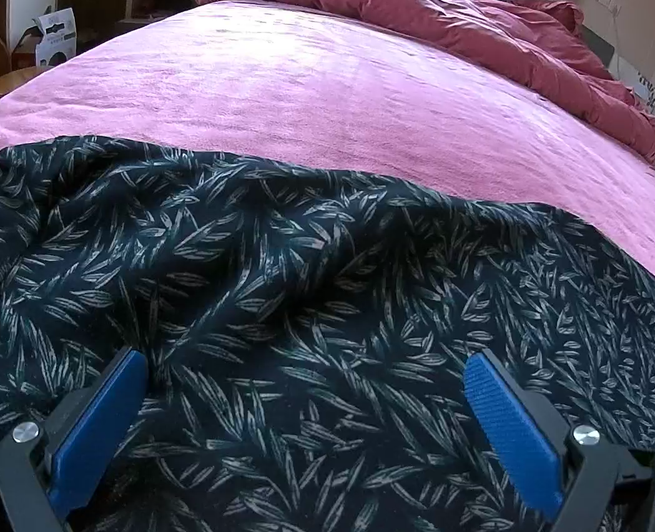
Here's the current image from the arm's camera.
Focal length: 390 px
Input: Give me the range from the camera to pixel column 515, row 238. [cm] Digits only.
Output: 21.8
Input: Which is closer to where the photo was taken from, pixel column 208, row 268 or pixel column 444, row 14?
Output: pixel column 208, row 268
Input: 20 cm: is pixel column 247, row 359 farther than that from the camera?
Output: No.
